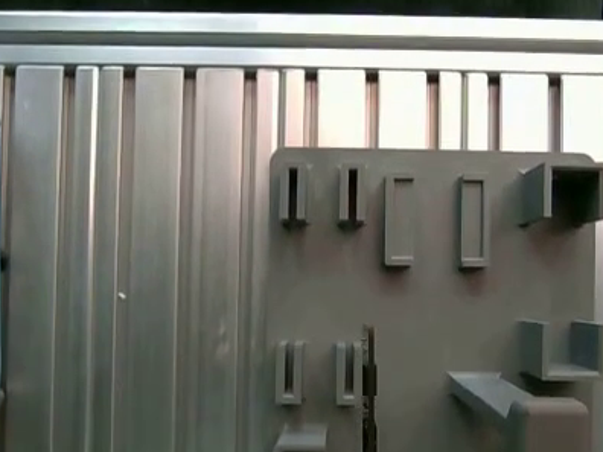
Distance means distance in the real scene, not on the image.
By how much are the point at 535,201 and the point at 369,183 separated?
0.329 ft

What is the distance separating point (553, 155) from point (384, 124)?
0.109 m

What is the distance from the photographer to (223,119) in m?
0.400

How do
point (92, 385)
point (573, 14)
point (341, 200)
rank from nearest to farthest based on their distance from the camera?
point (341, 200)
point (92, 385)
point (573, 14)

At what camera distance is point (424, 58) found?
398mm

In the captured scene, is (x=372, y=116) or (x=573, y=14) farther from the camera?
(x=573, y=14)

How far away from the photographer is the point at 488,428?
0.364 meters

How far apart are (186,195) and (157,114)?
2.20 inches

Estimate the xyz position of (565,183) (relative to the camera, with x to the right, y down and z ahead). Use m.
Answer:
(0.164, -0.026, 0.370)

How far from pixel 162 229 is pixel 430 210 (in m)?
0.171

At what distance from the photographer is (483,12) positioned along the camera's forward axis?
3.982 feet

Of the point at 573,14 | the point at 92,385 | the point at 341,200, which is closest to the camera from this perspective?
the point at 341,200

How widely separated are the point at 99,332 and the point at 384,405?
18.8cm

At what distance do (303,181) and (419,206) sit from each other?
0.248 ft

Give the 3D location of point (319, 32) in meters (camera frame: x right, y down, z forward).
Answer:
(0.012, -0.124, 0.402)

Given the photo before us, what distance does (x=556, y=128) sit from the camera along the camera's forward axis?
39.2 cm

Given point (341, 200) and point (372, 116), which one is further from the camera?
point (372, 116)

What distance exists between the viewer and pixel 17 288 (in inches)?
15.48

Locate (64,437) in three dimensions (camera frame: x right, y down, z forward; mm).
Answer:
(-152, 136, 383)

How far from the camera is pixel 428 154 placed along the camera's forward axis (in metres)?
0.384

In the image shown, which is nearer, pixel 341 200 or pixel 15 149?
pixel 341 200

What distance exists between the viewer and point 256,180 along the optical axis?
1.293ft

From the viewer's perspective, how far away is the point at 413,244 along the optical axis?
1.212ft
